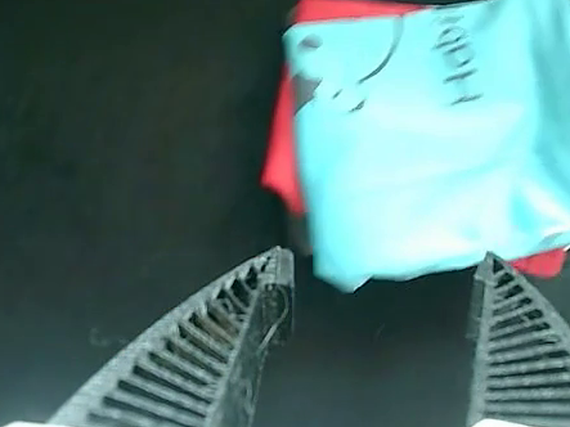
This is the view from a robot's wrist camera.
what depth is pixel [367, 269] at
It's 0.280 m away.
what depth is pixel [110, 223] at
It's 0.350 m away.
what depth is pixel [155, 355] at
It's 0.103 m away.
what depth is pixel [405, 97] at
It's 0.311 m away.
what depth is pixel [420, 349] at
It's 0.348 m away.
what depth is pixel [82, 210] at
It's 0.350 m away.
